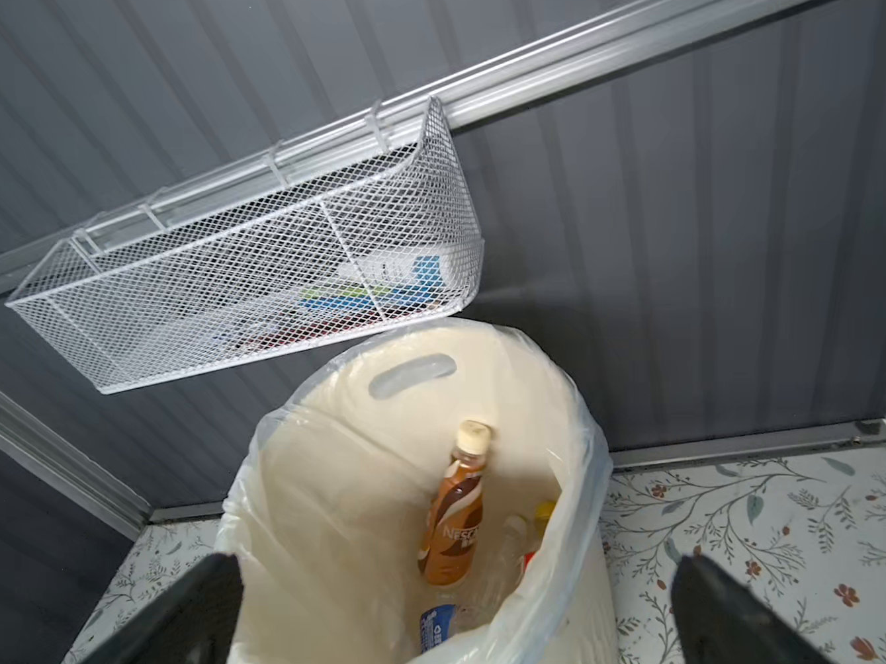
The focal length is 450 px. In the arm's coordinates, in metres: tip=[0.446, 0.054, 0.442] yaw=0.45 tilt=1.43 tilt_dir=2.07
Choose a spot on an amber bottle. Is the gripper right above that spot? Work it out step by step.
Amber bottle: pixel (454, 521)
Spot straight below the gripper: below the picture
Error right in the picture ≈ -0.105 m
Error up in the picture ≈ 0.211 m
Picture right, in the arm's axes = (cos(yaw), sin(yaw)) = (cos(0.45), sin(0.45)) = (0.900, 0.435)
Picture up, in the arm's axes = (-sin(yaw), cos(yaw)) = (-0.435, 0.900)
Move = error right × picture right + error up × picture up = -0.105 × (0.900, 0.435) + 0.211 × (-0.435, 0.900) = (-0.186, 0.144) m
New position = tip + move = (0.446, 0.054) + (-0.186, 0.144) = (0.260, 0.198) m
Distance to move = √((-0.186)² + 0.144²) = 0.235 m
Lined up (within 0.02 m)? 0.235 ≥ 0.02, so no
